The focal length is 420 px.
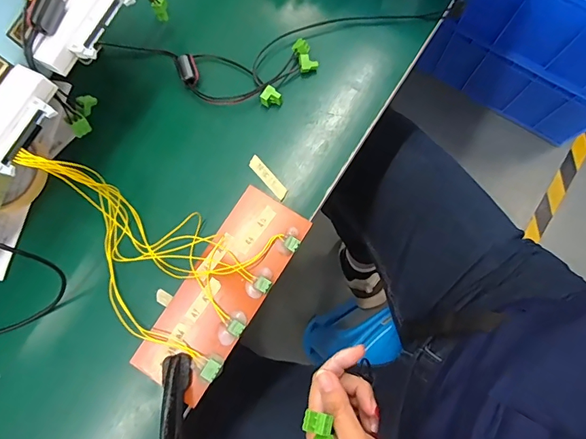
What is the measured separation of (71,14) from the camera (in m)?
0.329

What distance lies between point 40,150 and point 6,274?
127 millimetres

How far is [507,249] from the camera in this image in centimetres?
54.7

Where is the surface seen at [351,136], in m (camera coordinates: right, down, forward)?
(0.060, -0.085, 0.432)

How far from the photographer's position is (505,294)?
1.646 ft

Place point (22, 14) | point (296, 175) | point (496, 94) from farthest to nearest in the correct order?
point (496, 94) → point (296, 175) → point (22, 14)

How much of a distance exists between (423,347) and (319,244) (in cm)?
62.8

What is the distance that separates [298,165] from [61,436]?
33.4 centimetres

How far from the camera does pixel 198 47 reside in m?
0.498

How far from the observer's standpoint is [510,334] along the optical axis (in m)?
0.375

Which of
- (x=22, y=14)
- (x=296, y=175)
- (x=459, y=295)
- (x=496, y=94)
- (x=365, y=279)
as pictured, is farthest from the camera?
(x=496, y=94)

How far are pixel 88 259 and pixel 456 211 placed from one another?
447mm

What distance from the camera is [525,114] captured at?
3.801 ft

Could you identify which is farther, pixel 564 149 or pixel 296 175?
pixel 564 149

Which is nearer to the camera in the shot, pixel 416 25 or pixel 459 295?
pixel 416 25

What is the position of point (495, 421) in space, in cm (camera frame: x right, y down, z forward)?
(14.0, 13.9, 29.2)

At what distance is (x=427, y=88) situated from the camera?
4.019 ft

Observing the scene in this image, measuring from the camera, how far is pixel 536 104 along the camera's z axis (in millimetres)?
1117

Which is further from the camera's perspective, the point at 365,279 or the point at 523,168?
the point at 523,168

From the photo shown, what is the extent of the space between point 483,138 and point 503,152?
66 mm

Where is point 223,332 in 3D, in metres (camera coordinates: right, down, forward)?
(-0.063, 0.103, 0.385)

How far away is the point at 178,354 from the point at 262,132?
0.230 m

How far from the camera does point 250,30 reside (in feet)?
1.637
